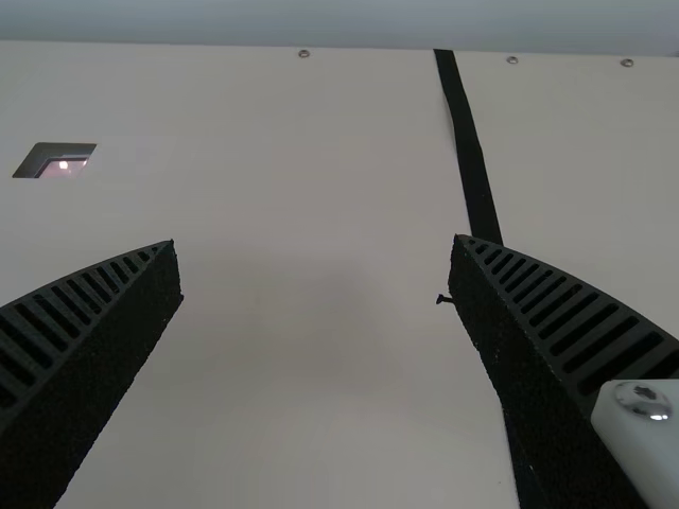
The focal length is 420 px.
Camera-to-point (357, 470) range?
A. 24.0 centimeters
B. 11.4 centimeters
A
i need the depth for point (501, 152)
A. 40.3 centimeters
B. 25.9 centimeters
A
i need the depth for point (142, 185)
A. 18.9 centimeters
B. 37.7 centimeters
B
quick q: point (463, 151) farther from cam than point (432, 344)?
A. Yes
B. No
A
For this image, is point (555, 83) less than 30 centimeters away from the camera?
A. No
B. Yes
A
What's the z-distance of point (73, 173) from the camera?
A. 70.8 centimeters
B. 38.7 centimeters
B
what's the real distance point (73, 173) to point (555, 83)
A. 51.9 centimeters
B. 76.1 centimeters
A
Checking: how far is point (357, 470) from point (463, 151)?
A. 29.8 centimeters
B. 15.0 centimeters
A
